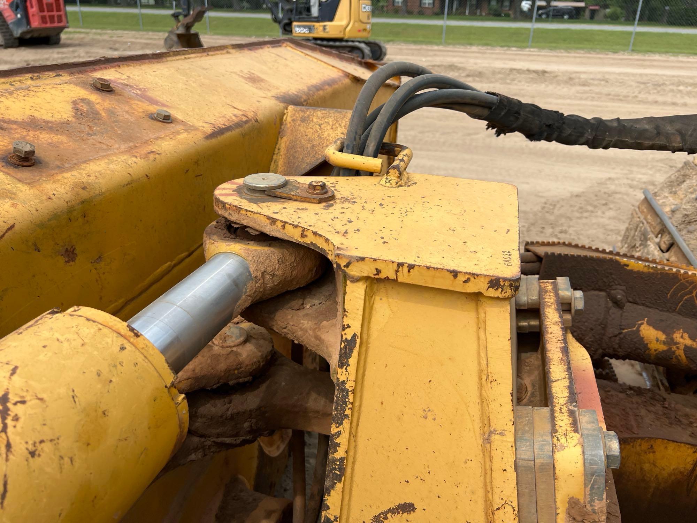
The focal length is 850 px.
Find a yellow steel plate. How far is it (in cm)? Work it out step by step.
Pixel: (400, 229)
Endpoints: (214, 204), (517, 244)
Apparent size = √((517 - 214)² + (244 - 204)²) = 306 px
True size ≈ 37.1 cm
Distance = focal length × true size / apparent size = 850 × 37.1 / 306 = 103.1 cm
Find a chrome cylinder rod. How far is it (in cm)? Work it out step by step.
Pixel: (193, 308)
Endpoints: (154, 346), (245, 260)
Apparent size = √((245 - 154)² + (346 - 260)²) = 125 px
True size ≈ 14.2 cm
Distance = focal length × true size / apparent size = 850 × 14.2 / 125 = 96.6 cm
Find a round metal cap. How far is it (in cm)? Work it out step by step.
Pixel: (264, 181)
Endpoints: (244, 181), (285, 181)
Apparent size = 285 - 244 = 41 px
True size ≈ 5.5 cm
Distance = focal length × true size / apparent size = 850 × 5.5 / 41 = 114.0 cm
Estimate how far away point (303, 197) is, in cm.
109.0
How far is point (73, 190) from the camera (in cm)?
107.8
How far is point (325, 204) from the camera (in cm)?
108.8
